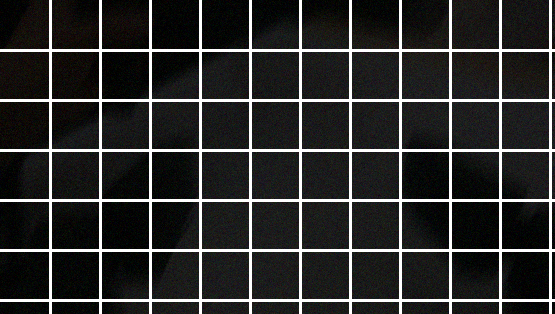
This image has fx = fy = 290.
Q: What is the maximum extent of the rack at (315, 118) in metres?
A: Approximately 0.174 metres
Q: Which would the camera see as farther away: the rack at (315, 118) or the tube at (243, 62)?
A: The tube
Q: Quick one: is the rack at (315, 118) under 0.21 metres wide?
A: Yes
